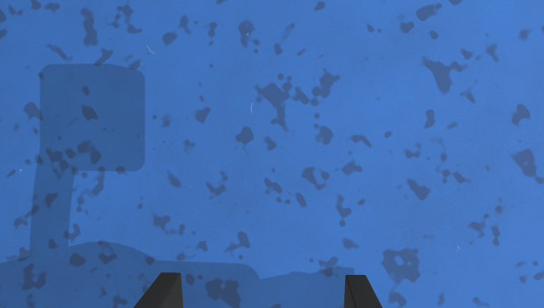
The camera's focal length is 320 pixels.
<question>Does the surface at 203,291 fall at a range of less than 30 cm from the camera? Return a boolean.</question>
<answer>True</answer>
<question>How far from the camera would you say the surface at 438,35 is? Roughly is fine.</question>
<answer>13 cm</answer>
<question>Find the depth of the surface at 488,13. Roughly is fine.</question>
<answer>13 cm</answer>
<question>I need the actual distance from the surface at 170,194 to the surface at 324,239, not the on-screen one. Roughly is fine.</question>
<answer>7 cm</answer>
<question>For this image, determine the depth of the surface at 324,239. Roughly is fine.</question>
<answer>14 cm</answer>
<question>Need depth of the surface at 170,194 from the camera. Roughly is fine.</question>
<answer>14 cm</answer>
<question>depth of the surface at 19,151
Roughly is fine.</question>
<answer>15 cm</answer>
<question>How far does the camera sit from the surface at 300,173? Roughly is fine.</question>
<answer>14 cm</answer>
